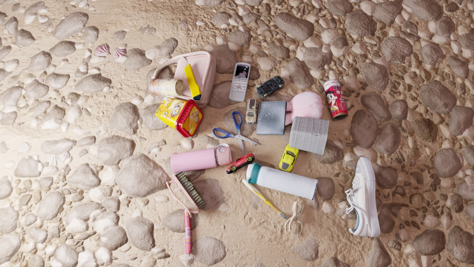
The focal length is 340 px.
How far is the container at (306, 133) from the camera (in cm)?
110.0
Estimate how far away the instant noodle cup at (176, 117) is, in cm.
116.1
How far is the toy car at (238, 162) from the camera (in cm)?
111.8
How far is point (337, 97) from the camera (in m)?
1.13
